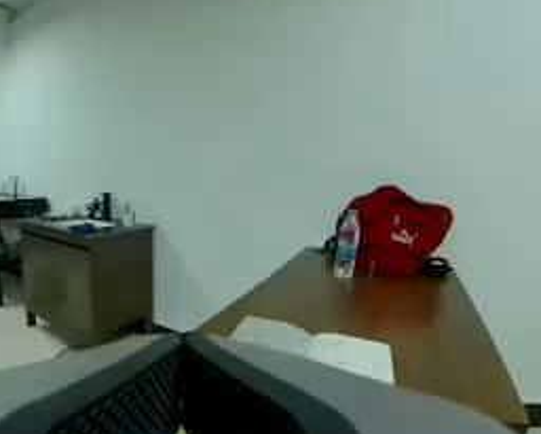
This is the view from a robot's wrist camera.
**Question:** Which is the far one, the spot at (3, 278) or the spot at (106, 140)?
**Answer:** The spot at (3, 278).

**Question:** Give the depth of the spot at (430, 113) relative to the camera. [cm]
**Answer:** Approx. 124 centimetres.

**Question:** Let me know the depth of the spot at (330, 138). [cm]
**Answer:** Approx. 139 centimetres.

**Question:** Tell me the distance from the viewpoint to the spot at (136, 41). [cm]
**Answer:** Approx. 170 centimetres.

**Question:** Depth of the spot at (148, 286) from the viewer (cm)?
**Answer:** Approx. 181 centimetres.

